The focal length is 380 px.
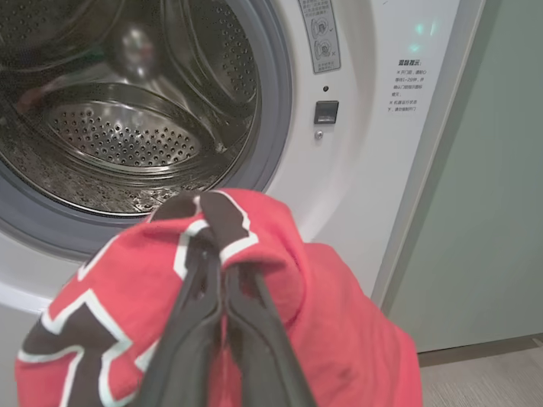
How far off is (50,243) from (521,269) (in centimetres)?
62.8

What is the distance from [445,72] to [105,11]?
0.316 meters

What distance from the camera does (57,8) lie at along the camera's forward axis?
1.043ft

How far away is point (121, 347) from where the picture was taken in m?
0.078

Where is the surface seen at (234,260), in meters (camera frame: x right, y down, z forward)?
(-0.008, 0.013, 0.081)

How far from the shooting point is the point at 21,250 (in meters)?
0.379

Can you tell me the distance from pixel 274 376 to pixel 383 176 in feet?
1.192

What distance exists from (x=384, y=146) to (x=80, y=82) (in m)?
0.313

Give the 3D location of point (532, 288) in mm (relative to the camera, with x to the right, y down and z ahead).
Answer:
(403, 132, 602)

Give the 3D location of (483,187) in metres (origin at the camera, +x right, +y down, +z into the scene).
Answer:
(0.243, -0.018, 0.450)

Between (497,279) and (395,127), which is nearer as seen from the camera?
(395,127)

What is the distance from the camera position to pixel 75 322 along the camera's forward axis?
8.1 centimetres

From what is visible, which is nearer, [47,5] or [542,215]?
[47,5]

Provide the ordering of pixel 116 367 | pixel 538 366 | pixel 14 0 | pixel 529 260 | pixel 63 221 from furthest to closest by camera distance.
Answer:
1. pixel 538 366
2. pixel 529 260
3. pixel 63 221
4. pixel 14 0
5. pixel 116 367

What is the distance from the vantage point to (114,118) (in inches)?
15.43

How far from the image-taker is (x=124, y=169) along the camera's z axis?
423mm

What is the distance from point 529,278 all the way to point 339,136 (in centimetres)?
41.6

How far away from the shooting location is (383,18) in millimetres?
308

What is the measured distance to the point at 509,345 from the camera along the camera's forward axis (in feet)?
2.562

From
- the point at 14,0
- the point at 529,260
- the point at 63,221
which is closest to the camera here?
the point at 14,0

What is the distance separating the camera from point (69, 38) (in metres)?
0.337

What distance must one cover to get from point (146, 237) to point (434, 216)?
42.9 centimetres

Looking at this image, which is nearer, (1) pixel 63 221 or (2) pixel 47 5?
(2) pixel 47 5
